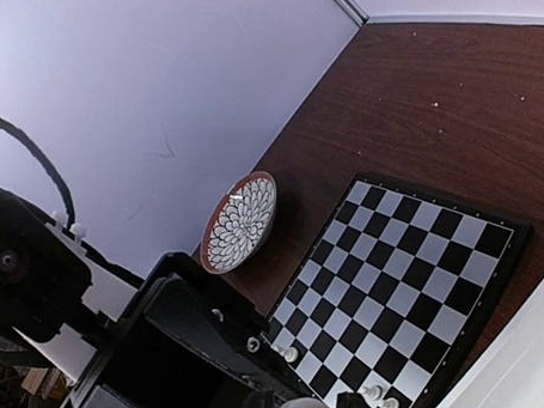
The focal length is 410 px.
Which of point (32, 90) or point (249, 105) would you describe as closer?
point (32, 90)

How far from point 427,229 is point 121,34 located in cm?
66.3

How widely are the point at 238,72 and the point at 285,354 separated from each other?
0.593 meters

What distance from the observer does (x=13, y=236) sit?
0.118 m

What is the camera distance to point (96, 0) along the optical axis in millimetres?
675

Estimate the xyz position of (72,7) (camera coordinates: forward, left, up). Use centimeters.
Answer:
(66.1, 39.4, 37.5)

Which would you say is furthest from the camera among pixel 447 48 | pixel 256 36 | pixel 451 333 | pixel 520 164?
pixel 256 36

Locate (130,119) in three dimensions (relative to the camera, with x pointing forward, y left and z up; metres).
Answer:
(0.786, 0.290, 0.172)

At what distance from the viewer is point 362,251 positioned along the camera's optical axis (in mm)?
486

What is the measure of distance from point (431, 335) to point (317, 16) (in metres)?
0.747

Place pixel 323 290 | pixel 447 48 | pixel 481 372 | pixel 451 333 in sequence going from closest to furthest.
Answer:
pixel 481 372
pixel 451 333
pixel 323 290
pixel 447 48

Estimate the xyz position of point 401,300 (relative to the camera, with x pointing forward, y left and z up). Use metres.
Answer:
(0.408, -0.136, -0.103)

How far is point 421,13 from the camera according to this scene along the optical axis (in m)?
0.698

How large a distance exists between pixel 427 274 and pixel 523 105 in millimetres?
240

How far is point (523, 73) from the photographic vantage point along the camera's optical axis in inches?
17.21

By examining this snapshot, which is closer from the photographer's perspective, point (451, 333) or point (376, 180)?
point (451, 333)

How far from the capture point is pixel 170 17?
743mm

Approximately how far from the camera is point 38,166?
726 mm

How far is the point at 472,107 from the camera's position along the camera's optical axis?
48.0 centimetres

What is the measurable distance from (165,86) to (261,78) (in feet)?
0.689

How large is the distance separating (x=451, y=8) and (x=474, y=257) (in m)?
0.490

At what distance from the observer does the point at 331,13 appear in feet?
2.841

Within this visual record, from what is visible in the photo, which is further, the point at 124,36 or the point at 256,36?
the point at 256,36
